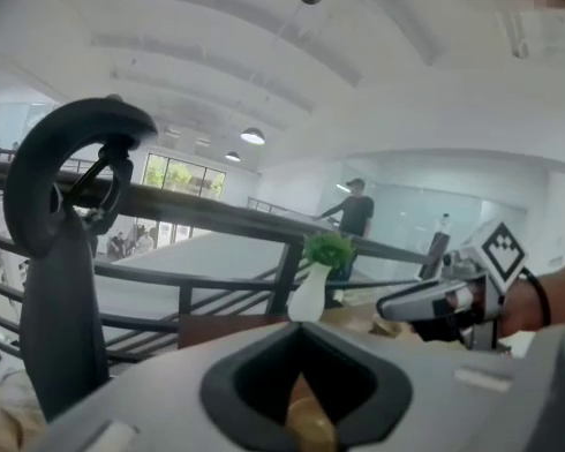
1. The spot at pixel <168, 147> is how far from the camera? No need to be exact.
Its depth is about 553 cm.
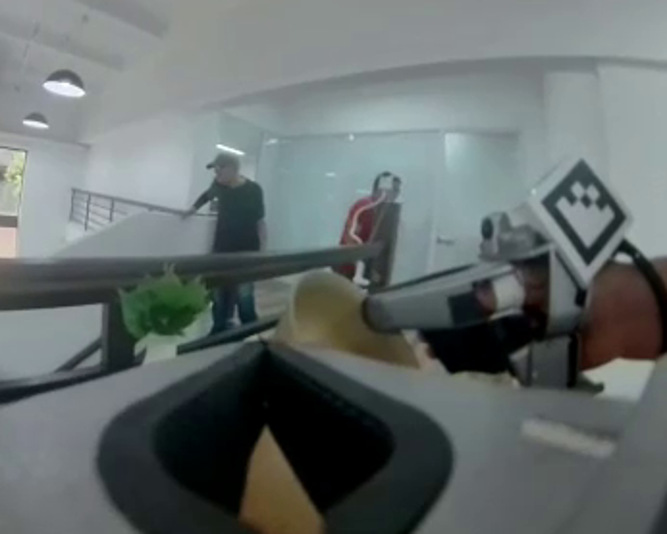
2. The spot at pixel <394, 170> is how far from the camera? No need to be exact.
Its depth is about 390 cm.
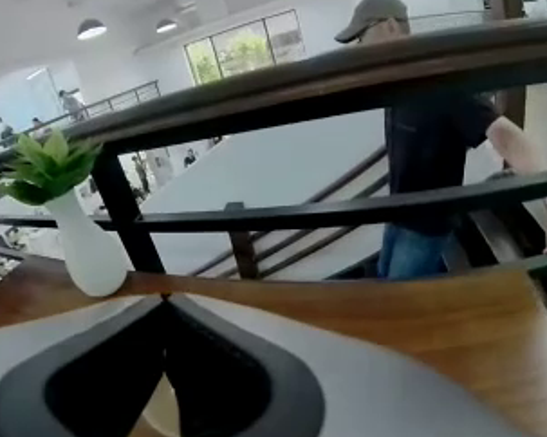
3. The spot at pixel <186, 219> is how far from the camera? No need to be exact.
Its depth is about 51 cm.
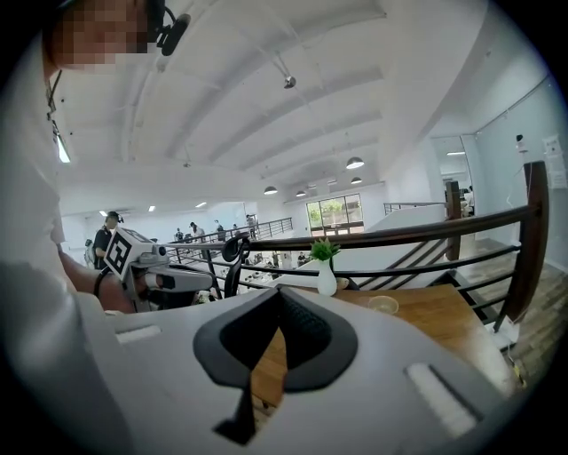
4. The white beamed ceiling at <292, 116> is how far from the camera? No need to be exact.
Its depth is about 314 cm.
